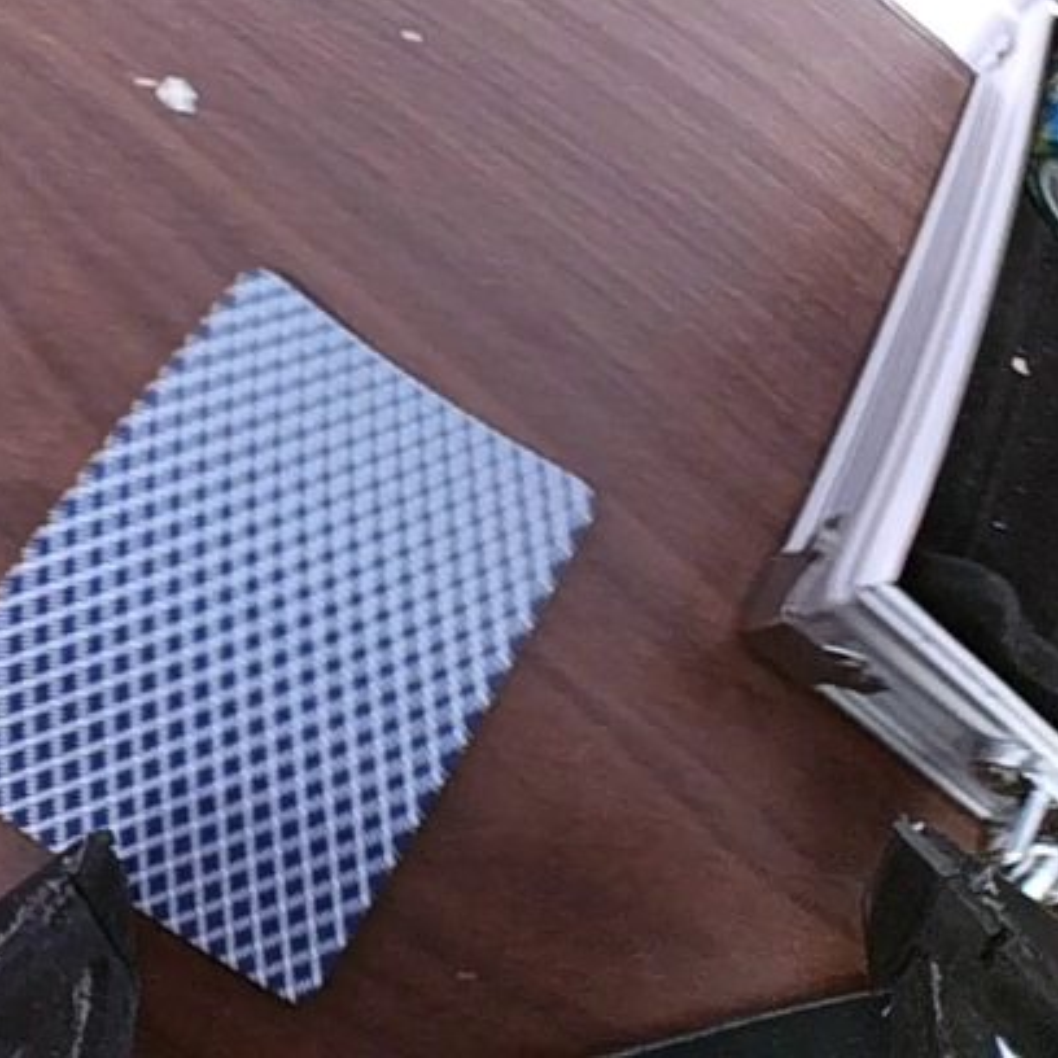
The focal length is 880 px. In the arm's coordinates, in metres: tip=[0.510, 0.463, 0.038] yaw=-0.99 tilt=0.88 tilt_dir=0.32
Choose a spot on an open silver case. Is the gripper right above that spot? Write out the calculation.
Open silver case: pixel (911, 369)
Where the gripper would land: (471, 887)
Error right in the image ≈ 0.069 m
Error up in the image ≈ 0.076 m
Image right, in the arm's axes = (cos(yaw), sin(yaw)) = (cos(-0.99), sin(-0.99)) = (0.549, -0.836)
Image up, in the arm's axes = (-sin(yaw), cos(yaw)) = (0.836, 0.549)
Move = error right * image right + error up * image up = 0.069 * (0.549, -0.836) + 0.076 * (0.836, 0.549) = (0.101, -0.016) m
Goal = tip + move = (0.510, 0.463) + (0.101, -0.016) = (0.611, 0.447) m
Distance to move = sqrt(0.101^2 + (-0.016)^2) = 0.102 m
Lined up (within 0.02 m)? 0.102 >= 0.02, so no
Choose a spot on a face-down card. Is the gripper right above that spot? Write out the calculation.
Face-down card: pixel (263, 631)
Where the gripper would land: (471, 887)
Error right in the image ≈ -0.029 m
Error up in the image ≈ 0.034 m
Image right, in the arm's axes = (cos(yaw), sin(yaw)) = (cos(-0.99), sin(-0.99)) = (0.549, -0.836)
Image up, in the arm's axes = (-sin(yaw), cos(yaw)) = (0.836, 0.549)
Move = error right * image right + error up * image up = -0.029 * (0.549, -0.836) + 0.034 * (0.836, 0.549) = (0.013, 0.043) m
Goal = tip + move = (0.510, 0.463) + (0.013, 0.043) = (0.523, 0.506) m
Distance to move = sqrt(0.013^2 + 0.043^2) = 0.045 m
Lined up (within 0.02 m)? 0.045 >= 0.02, so no
